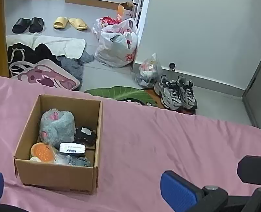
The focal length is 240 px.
Prompt: Tell me how far it is between point (21, 16) and the cardboard box at (57, 178).
Response: 7.2 feet

Prompt: how far behind the small white pack at (72, 149), depth-wise, is point (257, 12)?
Response: 2.9 feet

Prompt: how far away is point (244, 15) from the camera in this shot
Response: 4.6 feet

